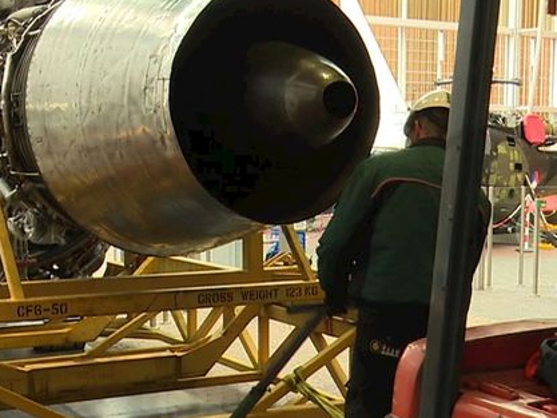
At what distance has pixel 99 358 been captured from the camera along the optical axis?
558cm

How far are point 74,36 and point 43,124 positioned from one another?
1.21 ft

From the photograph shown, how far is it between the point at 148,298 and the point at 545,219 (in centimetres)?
1264

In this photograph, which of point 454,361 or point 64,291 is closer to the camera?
point 454,361

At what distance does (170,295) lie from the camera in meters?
4.59

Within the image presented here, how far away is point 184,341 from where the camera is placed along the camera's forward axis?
6966 mm

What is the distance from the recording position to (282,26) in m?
4.08

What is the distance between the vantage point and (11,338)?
252 inches

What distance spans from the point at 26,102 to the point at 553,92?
16141 millimetres

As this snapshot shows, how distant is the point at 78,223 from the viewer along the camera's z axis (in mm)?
4344

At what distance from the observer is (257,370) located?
571 centimetres

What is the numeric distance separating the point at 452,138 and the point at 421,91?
1572cm

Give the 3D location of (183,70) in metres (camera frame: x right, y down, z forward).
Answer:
(-0.34, -0.50, 3.86)

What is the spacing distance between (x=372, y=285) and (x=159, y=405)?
297 centimetres

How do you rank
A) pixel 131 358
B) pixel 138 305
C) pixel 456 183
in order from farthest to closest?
pixel 131 358, pixel 138 305, pixel 456 183

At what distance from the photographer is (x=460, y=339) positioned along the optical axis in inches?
92.9

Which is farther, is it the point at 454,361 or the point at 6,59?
the point at 6,59

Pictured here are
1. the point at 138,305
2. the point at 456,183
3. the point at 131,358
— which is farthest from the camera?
the point at 131,358

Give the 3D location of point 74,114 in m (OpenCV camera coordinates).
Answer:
(-0.77, -0.36, 4.06)

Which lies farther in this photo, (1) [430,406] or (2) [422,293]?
(2) [422,293]

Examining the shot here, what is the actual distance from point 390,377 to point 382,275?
0.40 meters

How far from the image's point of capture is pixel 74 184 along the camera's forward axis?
4.15 metres

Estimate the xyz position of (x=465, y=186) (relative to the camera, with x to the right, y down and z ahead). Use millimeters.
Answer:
(408, -49, 2268)
